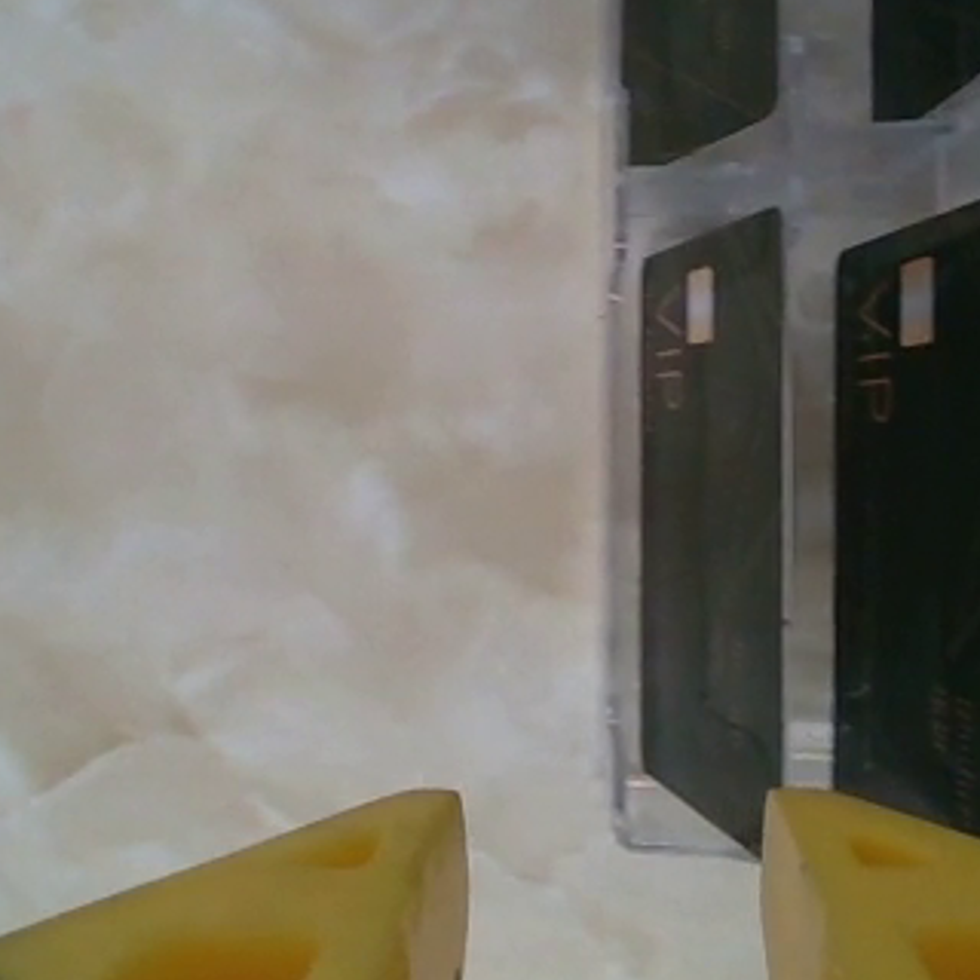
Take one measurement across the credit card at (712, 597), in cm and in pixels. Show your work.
Real span ≈ 8.9 cm
Edge pixels: (712, 234), (712, 822)
Apparent span = 822 − 234 = 588 px
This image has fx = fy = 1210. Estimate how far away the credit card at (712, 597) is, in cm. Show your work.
Depth = focal length × real span ÷ apparent span = 1210 × 8.9 ÷ 588 = 18.3 cm
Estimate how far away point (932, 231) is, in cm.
14.7
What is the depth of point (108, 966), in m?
0.066
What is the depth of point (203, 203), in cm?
21.7
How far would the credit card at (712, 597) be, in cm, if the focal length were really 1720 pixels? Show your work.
Depth = focal length × real span ÷ apparent span = 1720 × 8.9 ÷ 588 = 26.0 cm
